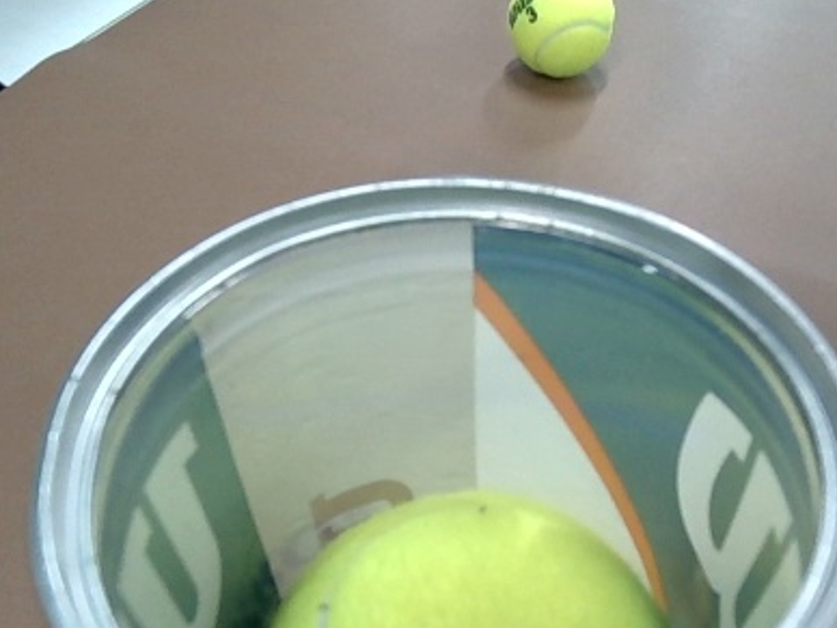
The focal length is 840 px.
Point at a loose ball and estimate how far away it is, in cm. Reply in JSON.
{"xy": [561, 20], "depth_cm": 50.2}
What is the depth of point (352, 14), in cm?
58.4
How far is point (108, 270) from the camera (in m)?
0.396
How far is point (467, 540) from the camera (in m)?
0.138
